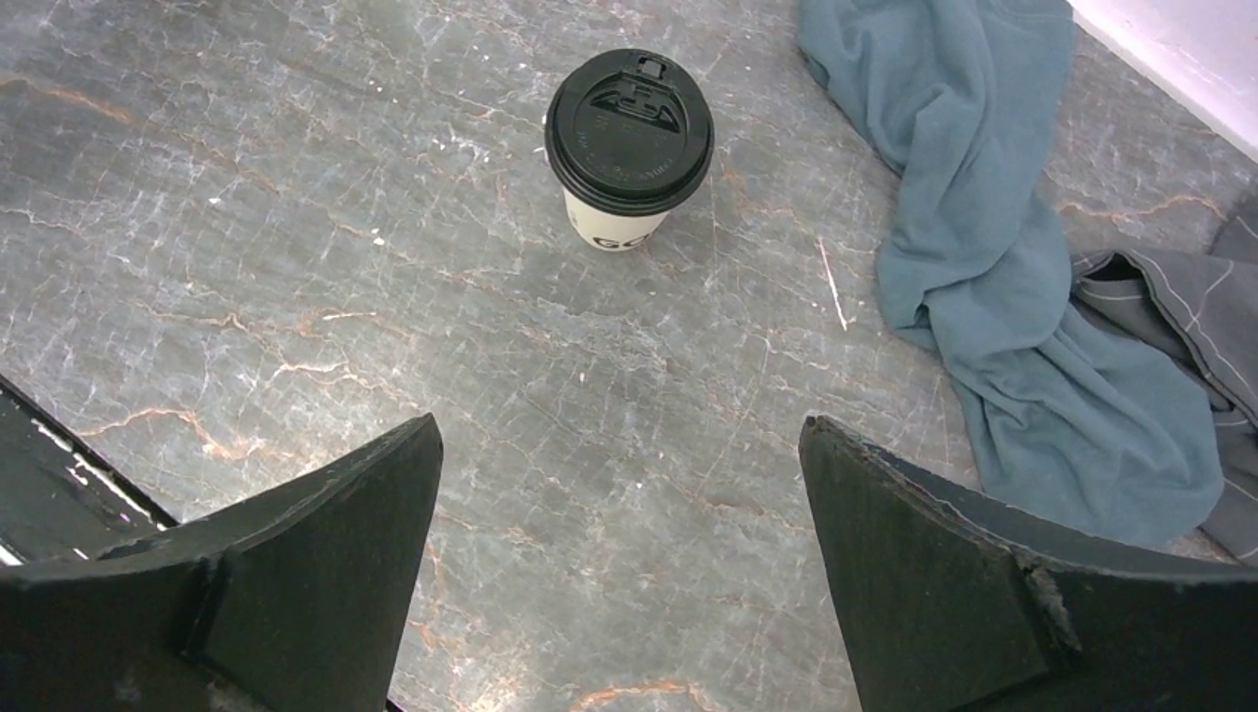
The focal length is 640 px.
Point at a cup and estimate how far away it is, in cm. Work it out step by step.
Position in the image: (631, 137)
Edges: (565, 198), (690, 77)
Span in the image = sqrt((690 - 565)^2 + (198 - 77)^2) = 174 px
True span ≈ 9.0 cm
Distance from the camera = focal length * true span / span in the image = 640 * 9.0 / 174 = 33.1 cm
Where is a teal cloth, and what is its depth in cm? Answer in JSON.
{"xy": [941, 73], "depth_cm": 42.6}
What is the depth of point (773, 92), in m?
0.473
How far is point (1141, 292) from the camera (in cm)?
42.1
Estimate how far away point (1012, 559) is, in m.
0.069
